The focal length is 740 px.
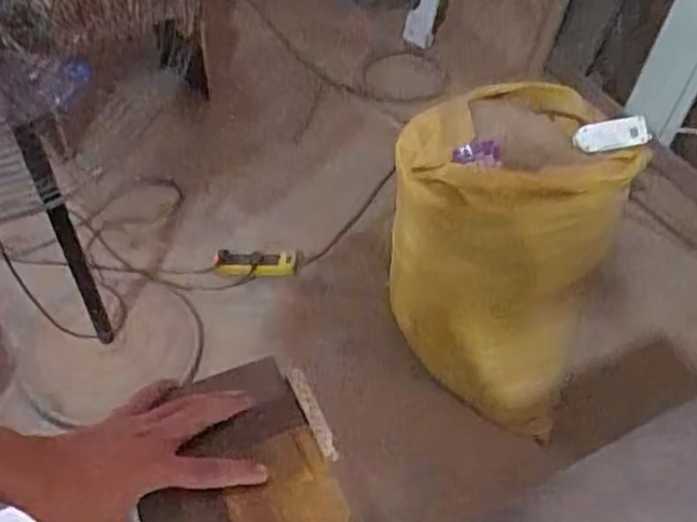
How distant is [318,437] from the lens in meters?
0.564

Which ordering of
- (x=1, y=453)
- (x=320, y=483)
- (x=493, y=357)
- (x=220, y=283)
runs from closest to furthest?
(x=1, y=453), (x=320, y=483), (x=493, y=357), (x=220, y=283)

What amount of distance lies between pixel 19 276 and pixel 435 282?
33.87 inches

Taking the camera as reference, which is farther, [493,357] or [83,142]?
[493,357]

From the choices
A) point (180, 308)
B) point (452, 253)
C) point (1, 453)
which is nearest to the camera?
point (1, 453)

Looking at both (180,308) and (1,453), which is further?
(180,308)

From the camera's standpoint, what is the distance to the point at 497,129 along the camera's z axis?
149.1 cm

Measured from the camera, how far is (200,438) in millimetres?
545

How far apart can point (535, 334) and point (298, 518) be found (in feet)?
3.304

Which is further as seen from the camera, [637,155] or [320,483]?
[637,155]

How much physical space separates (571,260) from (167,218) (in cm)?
112.0

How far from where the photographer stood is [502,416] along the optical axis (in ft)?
5.319

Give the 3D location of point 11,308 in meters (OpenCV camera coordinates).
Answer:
(-0.720, 0.103, 1.584)

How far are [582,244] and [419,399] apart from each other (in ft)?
1.816

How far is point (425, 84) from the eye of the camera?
256.5 centimetres

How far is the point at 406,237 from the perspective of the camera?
139.2 centimetres

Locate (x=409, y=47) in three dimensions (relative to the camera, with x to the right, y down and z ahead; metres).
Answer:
(0.210, -0.733, 2.558)

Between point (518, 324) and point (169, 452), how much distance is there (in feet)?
3.280

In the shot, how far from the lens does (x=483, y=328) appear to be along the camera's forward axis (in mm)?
1450

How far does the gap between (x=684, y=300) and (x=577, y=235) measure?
751 mm

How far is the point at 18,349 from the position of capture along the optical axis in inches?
63.63

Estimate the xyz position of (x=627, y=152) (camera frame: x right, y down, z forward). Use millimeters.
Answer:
(496, -193, 1324)

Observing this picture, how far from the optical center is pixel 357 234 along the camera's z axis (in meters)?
1.798
